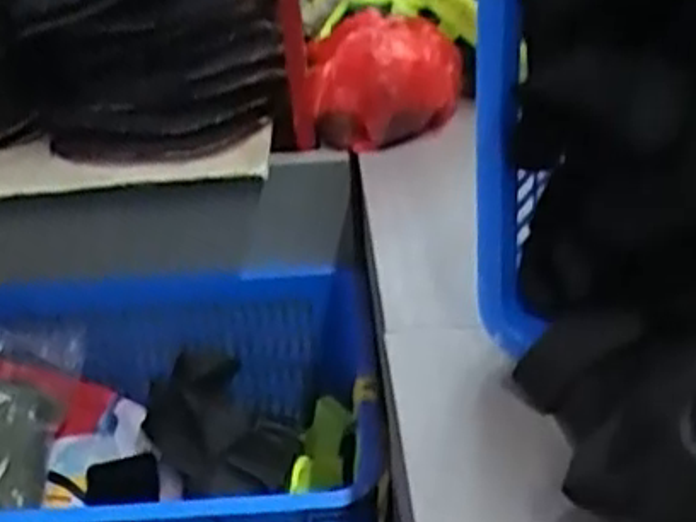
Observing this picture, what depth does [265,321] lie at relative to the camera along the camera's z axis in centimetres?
111.8

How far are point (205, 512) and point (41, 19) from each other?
58.5cm

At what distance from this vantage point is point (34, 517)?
0.779 metres

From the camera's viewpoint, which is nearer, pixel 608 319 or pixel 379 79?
pixel 608 319

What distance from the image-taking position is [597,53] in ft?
1.888

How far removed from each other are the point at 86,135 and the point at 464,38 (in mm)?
457

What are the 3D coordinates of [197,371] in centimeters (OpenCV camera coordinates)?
(-17.2, 12.6, 108.5)

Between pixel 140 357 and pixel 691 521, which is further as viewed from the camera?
pixel 140 357

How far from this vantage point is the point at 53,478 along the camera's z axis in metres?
1.041

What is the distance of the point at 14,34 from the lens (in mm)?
1053

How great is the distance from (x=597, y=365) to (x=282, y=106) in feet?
1.888

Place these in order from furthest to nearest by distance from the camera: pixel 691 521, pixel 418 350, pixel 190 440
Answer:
pixel 190 440 > pixel 418 350 > pixel 691 521

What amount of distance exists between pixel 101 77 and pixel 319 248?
1.016 feet

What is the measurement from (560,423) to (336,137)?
520 millimetres

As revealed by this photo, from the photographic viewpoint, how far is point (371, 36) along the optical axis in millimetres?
1043

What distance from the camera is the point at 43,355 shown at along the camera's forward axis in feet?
3.640

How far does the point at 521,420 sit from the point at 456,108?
0.569 metres

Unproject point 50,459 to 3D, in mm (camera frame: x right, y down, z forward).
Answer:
(-332, 222, 1054)

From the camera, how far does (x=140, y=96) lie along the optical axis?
3.517 ft

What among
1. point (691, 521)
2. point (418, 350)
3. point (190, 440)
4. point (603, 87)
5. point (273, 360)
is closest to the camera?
point (691, 521)

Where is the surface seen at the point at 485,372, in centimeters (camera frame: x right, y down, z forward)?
(9.7, 7.9, 67.9)

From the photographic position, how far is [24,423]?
1.026m

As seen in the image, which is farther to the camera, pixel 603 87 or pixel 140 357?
pixel 140 357
